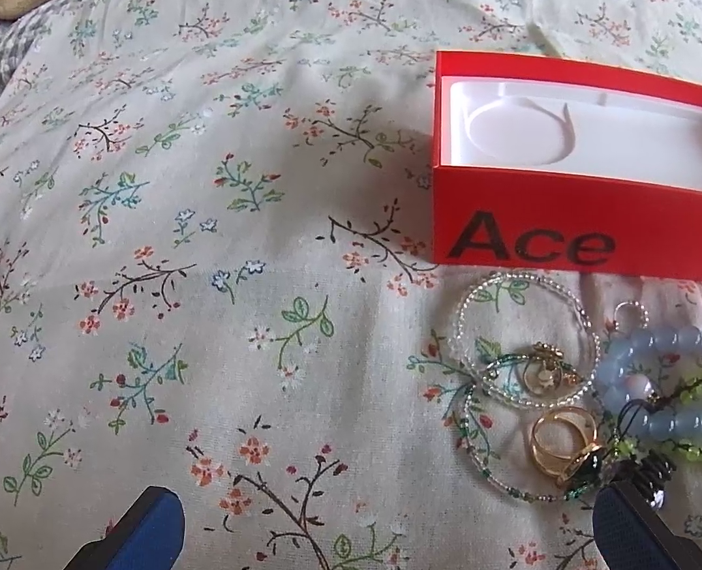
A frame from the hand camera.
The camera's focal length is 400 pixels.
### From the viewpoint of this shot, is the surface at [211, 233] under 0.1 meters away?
No.

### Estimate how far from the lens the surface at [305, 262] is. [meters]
Approximately 0.208 meters.

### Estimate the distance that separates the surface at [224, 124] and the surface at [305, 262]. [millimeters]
Approximately 130 millimeters.

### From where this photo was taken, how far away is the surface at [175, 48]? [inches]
Approximately 15.6 inches.

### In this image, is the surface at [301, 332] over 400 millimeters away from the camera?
No.

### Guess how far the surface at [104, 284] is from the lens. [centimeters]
Approximately 21.3 centimeters.

